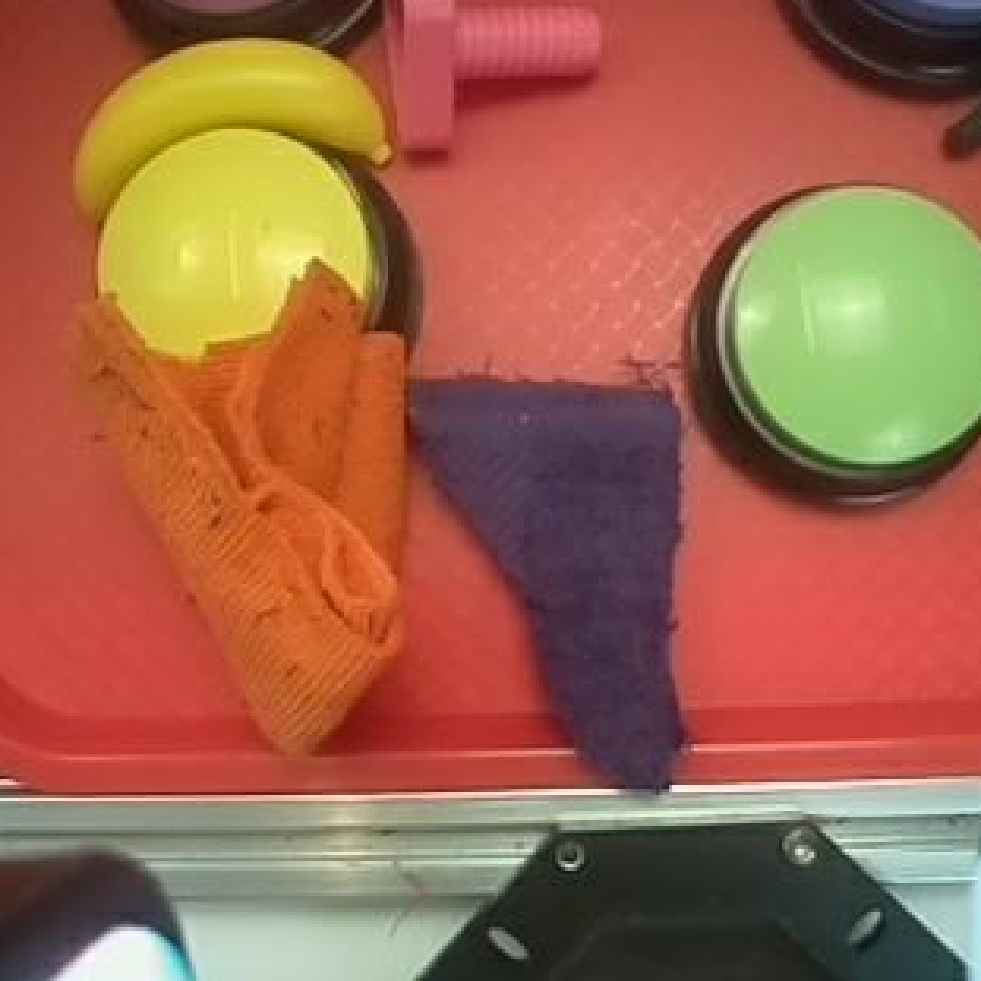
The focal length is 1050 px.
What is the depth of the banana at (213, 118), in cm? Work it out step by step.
Actual size ≈ 7.7 cm
Edge pixels: (81, 145), (369, 88)
Size in the image = √((369 − 81)² + (145 − 88)²) = 294 px
Depth = focal length × actual size / size in the image = 1050 × 7.7 / 294 = 27.5 cm
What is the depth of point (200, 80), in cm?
26.1
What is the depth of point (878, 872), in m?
0.28
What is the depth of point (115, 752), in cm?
27.7
